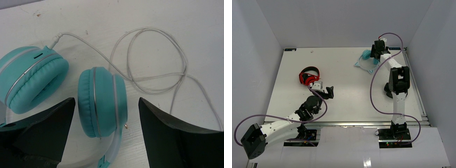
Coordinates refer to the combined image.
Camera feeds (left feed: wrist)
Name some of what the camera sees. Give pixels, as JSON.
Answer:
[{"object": "thin white cord", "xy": [154, 77]}]

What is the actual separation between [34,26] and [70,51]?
71mm

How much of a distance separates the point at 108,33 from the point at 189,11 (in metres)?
0.147

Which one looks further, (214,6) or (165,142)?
(214,6)

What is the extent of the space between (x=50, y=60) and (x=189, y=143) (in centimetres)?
14.9

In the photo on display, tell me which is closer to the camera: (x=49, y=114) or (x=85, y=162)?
(x=49, y=114)

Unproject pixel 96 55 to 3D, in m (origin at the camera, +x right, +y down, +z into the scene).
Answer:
(-0.026, -0.049, 0.221)

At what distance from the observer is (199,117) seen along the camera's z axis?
227 mm

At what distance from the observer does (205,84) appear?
0.754 feet

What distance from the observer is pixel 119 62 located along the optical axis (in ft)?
0.731

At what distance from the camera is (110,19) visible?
0.224m

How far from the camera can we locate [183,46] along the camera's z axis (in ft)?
0.754

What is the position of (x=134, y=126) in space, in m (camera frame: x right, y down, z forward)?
(0.037, 0.066, 0.221)

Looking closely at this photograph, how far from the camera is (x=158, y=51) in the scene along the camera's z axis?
22.7 cm

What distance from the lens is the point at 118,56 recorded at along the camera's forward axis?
0.731 ft

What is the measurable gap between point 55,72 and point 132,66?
119mm

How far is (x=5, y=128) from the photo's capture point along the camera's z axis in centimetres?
6.3

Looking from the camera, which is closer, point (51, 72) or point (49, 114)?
point (49, 114)
